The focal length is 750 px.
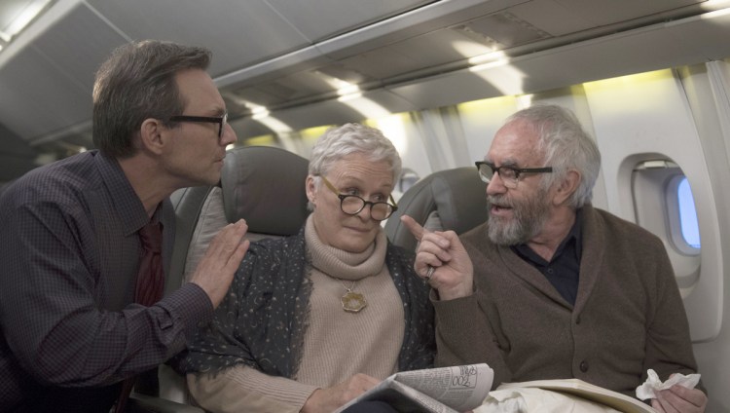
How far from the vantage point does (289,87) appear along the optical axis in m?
4.71

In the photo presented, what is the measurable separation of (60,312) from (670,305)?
1980mm

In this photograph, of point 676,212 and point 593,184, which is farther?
point 676,212

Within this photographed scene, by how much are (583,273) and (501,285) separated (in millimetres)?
288

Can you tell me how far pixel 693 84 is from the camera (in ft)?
10.2

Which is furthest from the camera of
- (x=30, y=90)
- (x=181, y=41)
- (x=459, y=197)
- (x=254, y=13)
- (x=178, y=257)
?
(x=30, y=90)

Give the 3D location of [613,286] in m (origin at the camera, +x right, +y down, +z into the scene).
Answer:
(0.86, 0.28, 2.60)

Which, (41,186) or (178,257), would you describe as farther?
(178,257)

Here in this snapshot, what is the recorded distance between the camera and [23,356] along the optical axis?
185 centimetres

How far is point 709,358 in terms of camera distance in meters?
3.16

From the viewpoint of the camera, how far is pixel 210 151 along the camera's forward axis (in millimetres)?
2271

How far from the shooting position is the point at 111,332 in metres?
1.86

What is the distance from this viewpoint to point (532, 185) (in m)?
2.69

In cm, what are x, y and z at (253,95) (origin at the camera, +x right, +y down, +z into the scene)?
(-75, -75, 508)

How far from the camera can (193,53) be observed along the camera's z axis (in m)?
2.24

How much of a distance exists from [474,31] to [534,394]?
164 centimetres

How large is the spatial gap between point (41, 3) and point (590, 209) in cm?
391

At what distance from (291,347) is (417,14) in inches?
59.4

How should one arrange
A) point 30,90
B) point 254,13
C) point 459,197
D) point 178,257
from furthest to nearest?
point 30,90
point 254,13
point 459,197
point 178,257

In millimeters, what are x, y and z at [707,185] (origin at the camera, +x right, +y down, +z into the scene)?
(1437, -88, 3158)

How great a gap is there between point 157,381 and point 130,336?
0.59 m

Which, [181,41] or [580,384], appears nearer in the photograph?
[580,384]

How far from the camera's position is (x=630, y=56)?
3.03 meters
